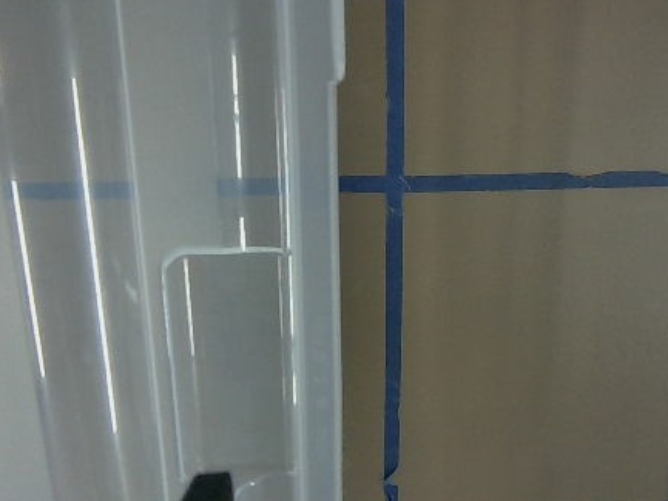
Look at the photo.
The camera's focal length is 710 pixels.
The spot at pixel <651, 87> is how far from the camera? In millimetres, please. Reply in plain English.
The estimated depth of the spot at pixel <651, 87> from the camera is 389 millimetres.
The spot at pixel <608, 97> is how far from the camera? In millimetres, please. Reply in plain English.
The estimated depth of the spot at pixel <608, 97> from the camera is 391 millimetres.
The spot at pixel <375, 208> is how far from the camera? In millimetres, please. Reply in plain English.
The estimated depth of the spot at pixel <375, 208> from the camera is 410 millimetres.
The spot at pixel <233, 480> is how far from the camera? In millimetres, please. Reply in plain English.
The estimated depth of the spot at pixel <233, 480> from the camera is 468 millimetres.
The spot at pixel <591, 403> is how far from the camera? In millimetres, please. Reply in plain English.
The estimated depth of the spot at pixel <591, 403> from the camera is 457 millimetres.
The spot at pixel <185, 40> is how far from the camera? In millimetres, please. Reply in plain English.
The estimated depth of the spot at pixel <185, 40> from the camera is 377 millimetres.
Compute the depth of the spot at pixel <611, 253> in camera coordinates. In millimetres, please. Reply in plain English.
Judging by eye, the spot at pixel <611, 253> is 422 millimetres from the camera.
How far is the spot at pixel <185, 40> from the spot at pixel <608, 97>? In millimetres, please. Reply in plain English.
Going straight from the spot at pixel <185, 40> to the spot at pixel <608, 97> covers 234 millimetres.
